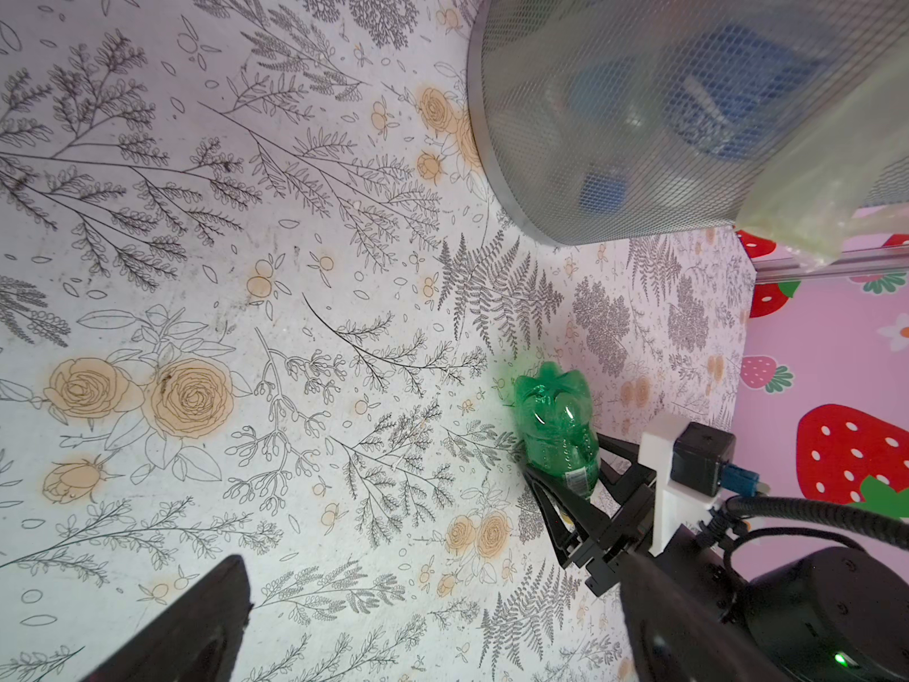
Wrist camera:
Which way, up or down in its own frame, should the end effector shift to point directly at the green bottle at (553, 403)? down
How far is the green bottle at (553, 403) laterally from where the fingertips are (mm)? 94 millimetres to the right
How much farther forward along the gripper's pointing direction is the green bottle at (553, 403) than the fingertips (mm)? around 192 millimetres
